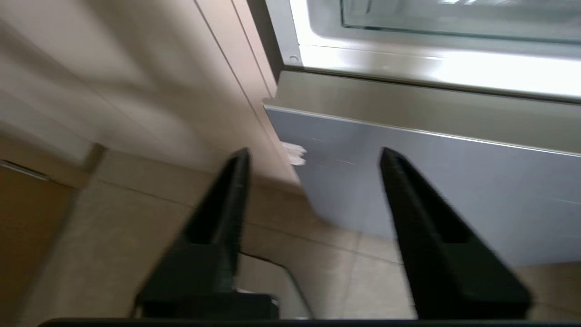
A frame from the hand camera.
The distance from the camera to pixel (x=222, y=150) comes out to 852 mm.
